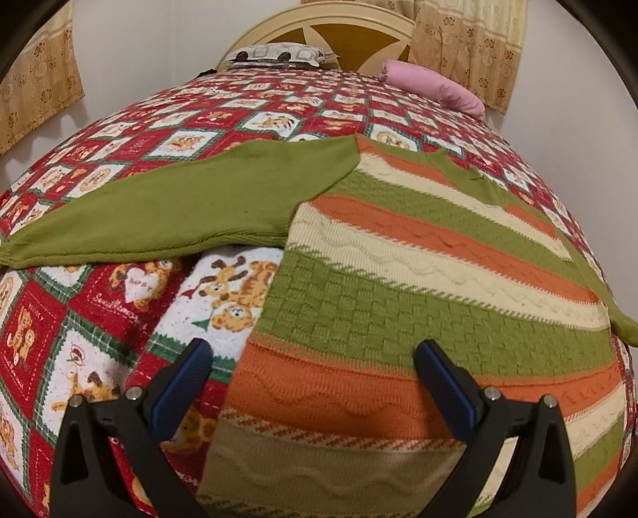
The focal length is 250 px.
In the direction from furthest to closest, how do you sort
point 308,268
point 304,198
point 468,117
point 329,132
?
point 468,117, point 329,132, point 304,198, point 308,268

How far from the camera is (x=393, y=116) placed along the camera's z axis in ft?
1.257

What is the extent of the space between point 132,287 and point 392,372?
0.139 m

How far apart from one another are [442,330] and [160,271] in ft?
0.508

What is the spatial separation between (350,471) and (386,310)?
7.2cm

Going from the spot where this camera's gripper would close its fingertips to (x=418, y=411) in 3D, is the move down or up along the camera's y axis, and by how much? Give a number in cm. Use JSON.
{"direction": "down", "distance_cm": 2.2}

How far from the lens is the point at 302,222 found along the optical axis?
0.124 metres

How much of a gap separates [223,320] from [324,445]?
0.068m

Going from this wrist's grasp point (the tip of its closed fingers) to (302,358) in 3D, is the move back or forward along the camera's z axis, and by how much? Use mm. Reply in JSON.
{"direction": "back", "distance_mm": 43}

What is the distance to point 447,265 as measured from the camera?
0.132 m

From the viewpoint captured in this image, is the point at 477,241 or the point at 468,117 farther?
the point at 468,117

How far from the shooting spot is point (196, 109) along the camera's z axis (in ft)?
1.024

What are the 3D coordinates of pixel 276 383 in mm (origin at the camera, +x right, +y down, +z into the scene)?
(-12, 41, 81)

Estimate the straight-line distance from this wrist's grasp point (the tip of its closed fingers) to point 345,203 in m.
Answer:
0.086

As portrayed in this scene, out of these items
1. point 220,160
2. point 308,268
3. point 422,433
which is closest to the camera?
point 422,433

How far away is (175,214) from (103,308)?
3.05 inches

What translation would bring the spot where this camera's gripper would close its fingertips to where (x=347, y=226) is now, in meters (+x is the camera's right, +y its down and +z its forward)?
(0.021, -0.060, 0.006)

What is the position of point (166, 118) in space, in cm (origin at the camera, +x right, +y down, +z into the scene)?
(-24.3, -25.6, 29.3)

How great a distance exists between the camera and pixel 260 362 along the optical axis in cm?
8.5

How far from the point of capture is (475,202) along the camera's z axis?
0.656 feet

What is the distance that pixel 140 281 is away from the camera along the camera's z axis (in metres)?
0.113

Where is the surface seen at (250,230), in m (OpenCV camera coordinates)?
(-0.032, -0.022, 0.127)

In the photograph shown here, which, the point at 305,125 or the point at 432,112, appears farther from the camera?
the point at 432,112

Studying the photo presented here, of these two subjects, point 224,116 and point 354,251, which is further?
point 224,116

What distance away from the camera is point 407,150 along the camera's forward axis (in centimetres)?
24.5

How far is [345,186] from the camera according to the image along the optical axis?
17.0cm

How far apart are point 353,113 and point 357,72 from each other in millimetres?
1188
